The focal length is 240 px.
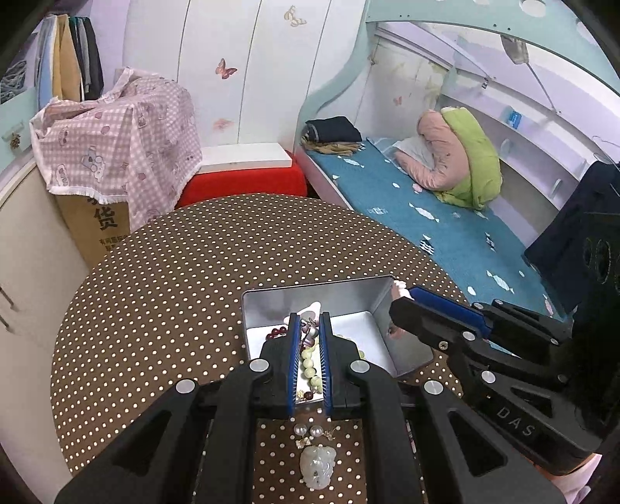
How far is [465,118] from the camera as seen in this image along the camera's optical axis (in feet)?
3.449

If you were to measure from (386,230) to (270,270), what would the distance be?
0.214m

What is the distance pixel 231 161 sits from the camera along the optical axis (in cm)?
116.9

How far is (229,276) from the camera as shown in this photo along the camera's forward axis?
0.273 m

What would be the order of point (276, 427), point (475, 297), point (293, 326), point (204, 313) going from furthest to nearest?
point (475, 297), point (204, 313), point (276, 427), point (293, 326)

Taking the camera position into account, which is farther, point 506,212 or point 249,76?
point 506,212

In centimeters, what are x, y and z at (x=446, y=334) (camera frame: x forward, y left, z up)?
(10.2, -6.7, -3.7)

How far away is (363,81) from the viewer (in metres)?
1.268

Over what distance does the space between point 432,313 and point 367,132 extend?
1816mm

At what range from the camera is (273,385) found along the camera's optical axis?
0.074 m

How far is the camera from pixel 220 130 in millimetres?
1255

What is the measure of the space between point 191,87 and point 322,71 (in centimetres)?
80.1

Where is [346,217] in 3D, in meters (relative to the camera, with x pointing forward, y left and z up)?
(0.397, -0.060, 0.071)

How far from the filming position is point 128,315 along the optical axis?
0.207 metres

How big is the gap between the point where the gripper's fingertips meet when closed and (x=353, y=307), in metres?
0.130

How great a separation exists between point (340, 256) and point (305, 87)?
140.5cm

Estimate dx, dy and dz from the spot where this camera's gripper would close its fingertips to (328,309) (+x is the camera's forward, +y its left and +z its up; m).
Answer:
(0.109, -0.017, -0.015)

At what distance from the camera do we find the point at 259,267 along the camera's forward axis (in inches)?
11.49

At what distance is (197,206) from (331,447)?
0.375 meters

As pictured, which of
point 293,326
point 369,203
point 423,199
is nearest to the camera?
point 293,326

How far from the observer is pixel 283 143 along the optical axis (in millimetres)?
1486

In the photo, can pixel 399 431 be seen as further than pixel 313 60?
No

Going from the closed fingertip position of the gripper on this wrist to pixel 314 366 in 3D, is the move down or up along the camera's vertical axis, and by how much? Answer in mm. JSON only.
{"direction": "down", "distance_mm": 64}

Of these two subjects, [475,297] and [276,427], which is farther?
[475,297]

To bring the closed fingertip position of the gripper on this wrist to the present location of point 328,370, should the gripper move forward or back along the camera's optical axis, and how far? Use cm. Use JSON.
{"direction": "back", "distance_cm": 5.1}

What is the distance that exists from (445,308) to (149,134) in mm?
890

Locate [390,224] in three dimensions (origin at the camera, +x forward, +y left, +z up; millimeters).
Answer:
(931, -323, 143)
